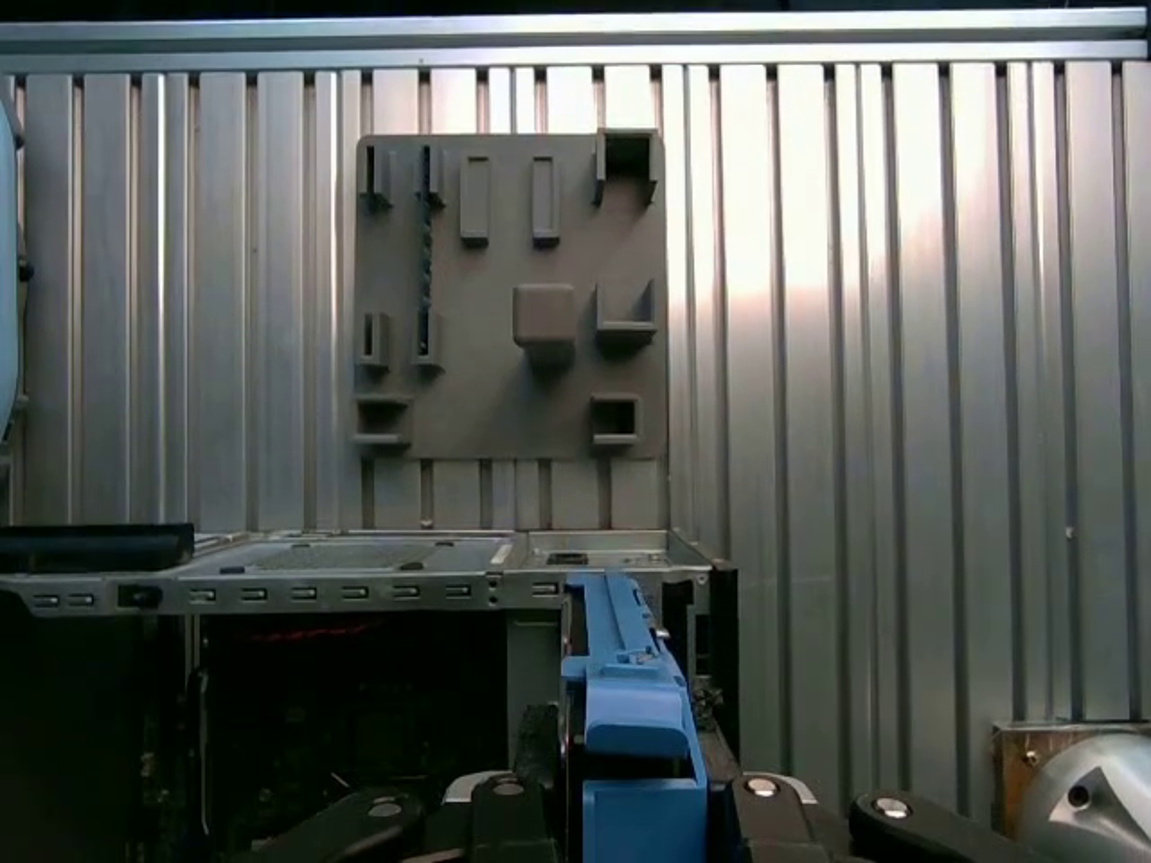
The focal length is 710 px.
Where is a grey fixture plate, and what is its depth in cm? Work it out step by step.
Location: (493, 391)
Endpoints: (509, 135), (509, 457)
Apparent span = 457 - 135 = 322 px
Actual span: about 21.4 cm
Depth = focal length * actual span / apparent span = 710 * 21.4 / 322 = 47.2 cm
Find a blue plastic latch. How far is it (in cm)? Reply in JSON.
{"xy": [637, 700], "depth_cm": 12.3}
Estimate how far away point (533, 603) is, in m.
0.306
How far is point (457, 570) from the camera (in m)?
0.309
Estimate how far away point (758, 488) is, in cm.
47.5
